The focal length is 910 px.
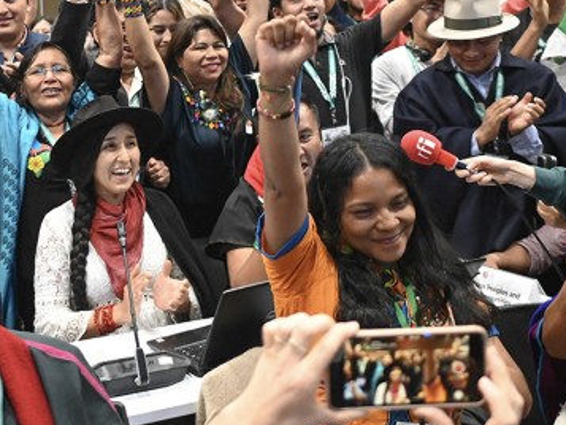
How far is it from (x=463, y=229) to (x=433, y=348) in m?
2.41

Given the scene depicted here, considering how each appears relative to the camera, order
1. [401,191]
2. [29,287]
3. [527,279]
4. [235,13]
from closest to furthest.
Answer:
[401,191], [527,279], [29,287], [235,13]

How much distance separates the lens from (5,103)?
3549mm

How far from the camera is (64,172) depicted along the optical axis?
309 centimetres

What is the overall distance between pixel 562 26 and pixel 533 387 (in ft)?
7.54

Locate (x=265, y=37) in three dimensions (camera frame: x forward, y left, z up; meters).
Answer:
(1.90, 0.04, 0.36)

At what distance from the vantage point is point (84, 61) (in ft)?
14.2

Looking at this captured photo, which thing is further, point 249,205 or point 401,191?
point 249,205

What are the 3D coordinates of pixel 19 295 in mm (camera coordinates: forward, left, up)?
(3432, 989, -313)

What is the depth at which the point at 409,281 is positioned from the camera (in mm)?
2269

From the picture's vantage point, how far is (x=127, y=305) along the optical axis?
293 cm

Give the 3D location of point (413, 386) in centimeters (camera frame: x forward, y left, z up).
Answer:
(111, -16, -21)

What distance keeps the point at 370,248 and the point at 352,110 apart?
195 centimetres

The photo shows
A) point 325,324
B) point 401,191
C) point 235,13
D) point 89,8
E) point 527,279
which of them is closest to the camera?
point 325,324

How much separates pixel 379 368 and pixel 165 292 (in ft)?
6.35

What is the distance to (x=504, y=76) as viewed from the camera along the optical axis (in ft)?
12.0

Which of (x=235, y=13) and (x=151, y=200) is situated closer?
(x=151, y=200)

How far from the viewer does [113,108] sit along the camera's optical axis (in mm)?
3202

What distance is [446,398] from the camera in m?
1.12

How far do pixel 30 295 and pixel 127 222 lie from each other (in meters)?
0.55

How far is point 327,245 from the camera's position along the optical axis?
2.26m

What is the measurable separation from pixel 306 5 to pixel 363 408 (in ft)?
10.8

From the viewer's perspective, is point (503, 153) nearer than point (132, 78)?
Yes
